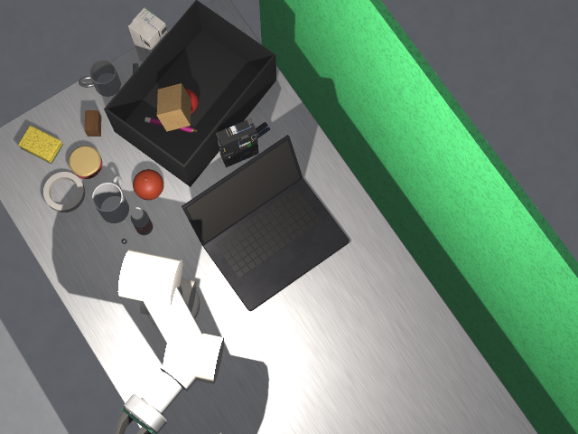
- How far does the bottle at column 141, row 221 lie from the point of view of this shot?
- 8.7 ft, roughly.
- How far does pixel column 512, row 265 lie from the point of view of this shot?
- 8.0 ft, roughly.
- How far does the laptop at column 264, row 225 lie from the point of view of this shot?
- 9.0 ft, roughly.
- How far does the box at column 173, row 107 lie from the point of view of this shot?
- 8.8 ft, roughly.
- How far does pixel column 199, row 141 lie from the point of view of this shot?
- 9.2 ft, roughly.
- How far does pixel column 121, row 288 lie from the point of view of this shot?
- 7.4 ft, roughly.
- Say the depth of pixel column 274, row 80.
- About 9.3 ft from the camera.
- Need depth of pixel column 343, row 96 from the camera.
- Its depth is about 9.5 ft.
